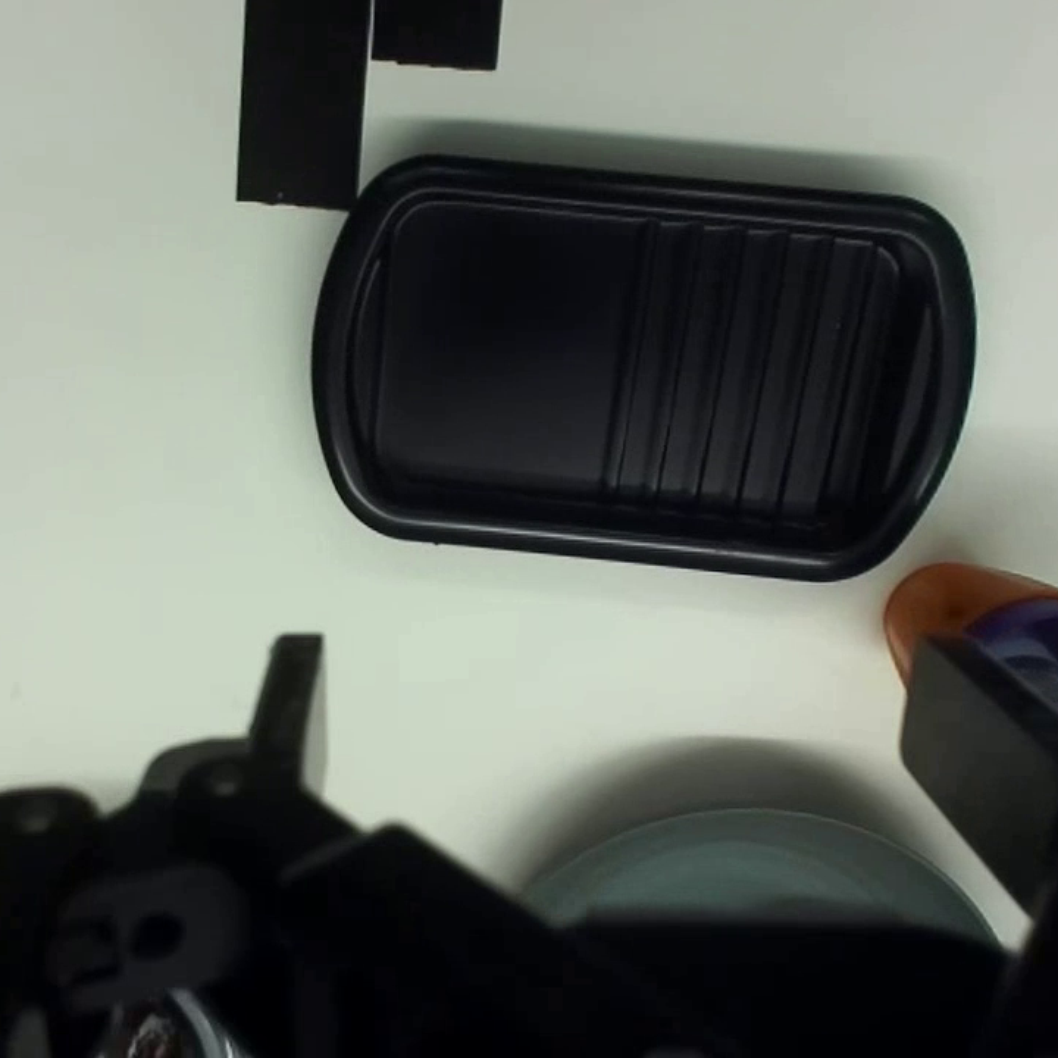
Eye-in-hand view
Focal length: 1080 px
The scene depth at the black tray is 45 cm.
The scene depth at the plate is 51 cm.
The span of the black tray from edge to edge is 15 cm.
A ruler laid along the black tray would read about 26 cm.
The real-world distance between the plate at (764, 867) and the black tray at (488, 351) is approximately 27 cm.
